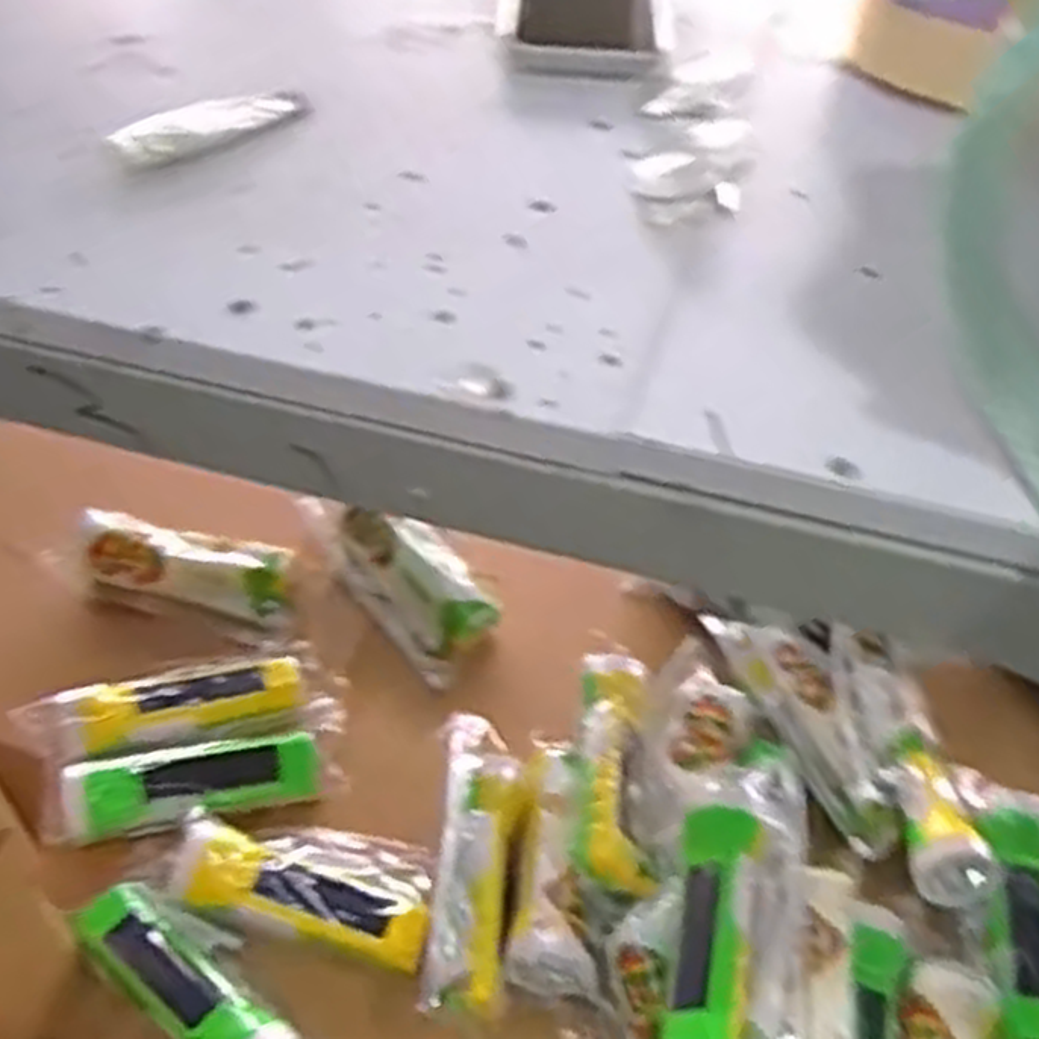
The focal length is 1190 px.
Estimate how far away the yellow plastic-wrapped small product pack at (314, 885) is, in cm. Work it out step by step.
Endpoints: (179, 842), (428, 918)
Physical size ≈ 17.0 cm
Apparent size = sqrt((428 - 179)^2 + (918 - 842)^2) = 260 px
Distance = focal length * physical size / apparent size = 1190 * 17.0 / 260 = 77.8 cm
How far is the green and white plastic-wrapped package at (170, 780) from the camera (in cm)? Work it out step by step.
Endpoints: (49, 814), (324, 765)
Physical size ≈ 19.4 cm
Apparent size = sqrt((324 - 49)^2 + (814 - 765)^2) = 279 px
Distance = focal length * physical size / apparent size = 1190 * 19.4 / 279 = 82.7 cm
